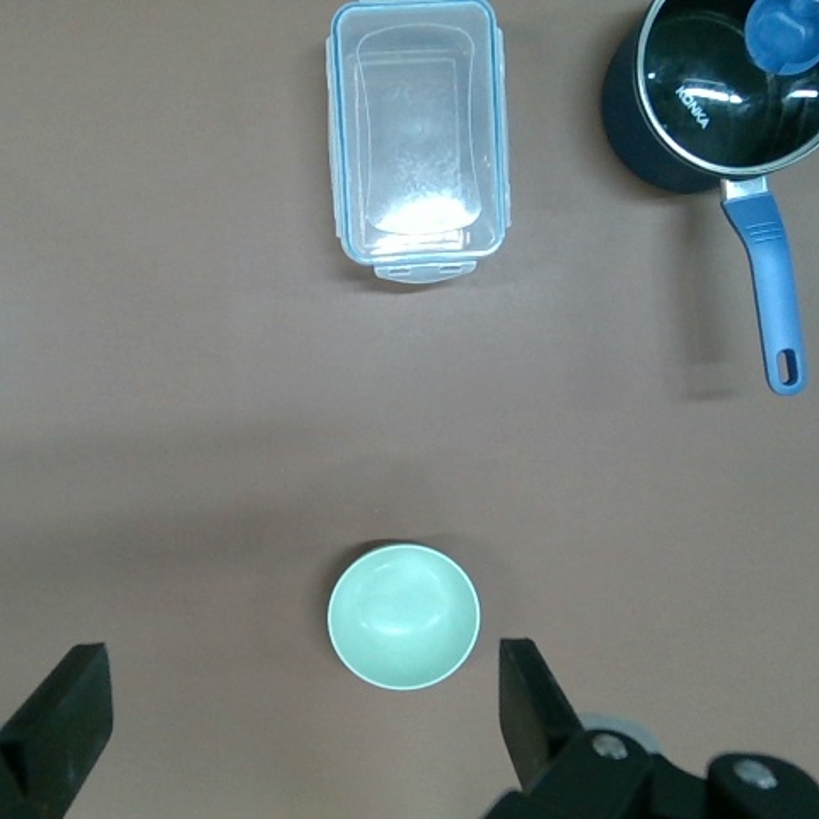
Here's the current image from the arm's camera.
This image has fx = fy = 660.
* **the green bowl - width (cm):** 13.4
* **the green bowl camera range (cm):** 62.7
